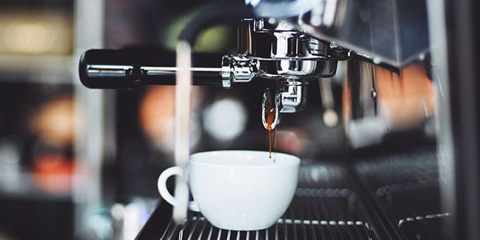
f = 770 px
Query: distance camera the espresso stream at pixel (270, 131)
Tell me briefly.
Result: Roughly 658 millimetres.
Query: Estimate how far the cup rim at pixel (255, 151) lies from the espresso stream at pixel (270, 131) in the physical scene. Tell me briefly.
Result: roughly 24 millimetres
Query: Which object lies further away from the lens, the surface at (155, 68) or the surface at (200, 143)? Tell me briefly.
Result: That would be the surface at (200, 143).
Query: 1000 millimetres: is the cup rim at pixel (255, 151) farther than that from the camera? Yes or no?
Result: no
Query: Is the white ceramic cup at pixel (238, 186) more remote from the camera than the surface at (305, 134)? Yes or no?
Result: no
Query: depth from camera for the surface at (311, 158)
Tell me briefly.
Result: Estimated at 866 millimetres.
